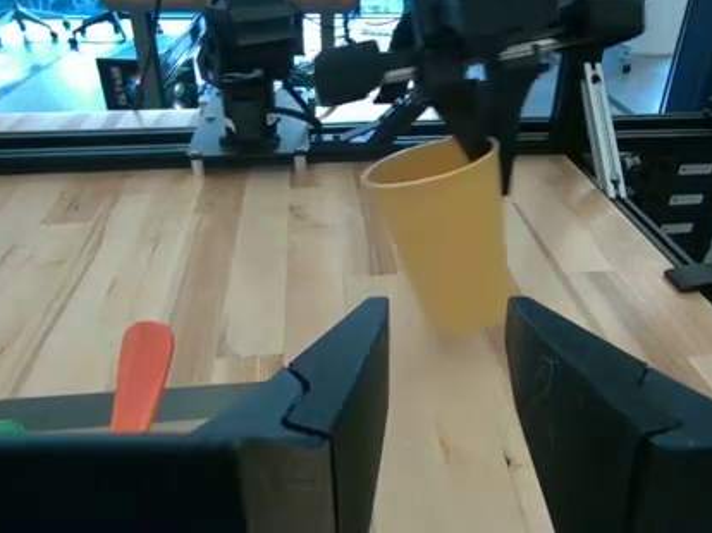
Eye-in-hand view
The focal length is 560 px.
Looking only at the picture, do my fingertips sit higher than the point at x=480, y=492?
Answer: Yes.
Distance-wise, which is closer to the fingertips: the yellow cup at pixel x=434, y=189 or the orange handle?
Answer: The orange handle.
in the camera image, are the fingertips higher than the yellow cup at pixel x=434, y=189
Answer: No.
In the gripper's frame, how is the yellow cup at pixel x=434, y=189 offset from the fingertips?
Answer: Right 0.7 cm / down 2.7 cm / forward 19.0 cm.
